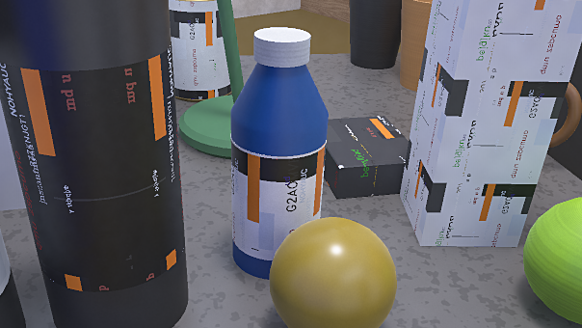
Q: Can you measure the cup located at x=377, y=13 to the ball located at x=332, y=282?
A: The cup located at x=377, y=13 and the ball located at x=332, y=282 sit about 0.493 metres from each other.
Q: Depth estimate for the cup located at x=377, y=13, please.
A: The cup located at x=377, y=13 appears at a camera distance of 0.679 metres.
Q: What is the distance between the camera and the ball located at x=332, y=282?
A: The estimated depth of the ball located at x=332, y=282 from the camera is 0.255 metres.
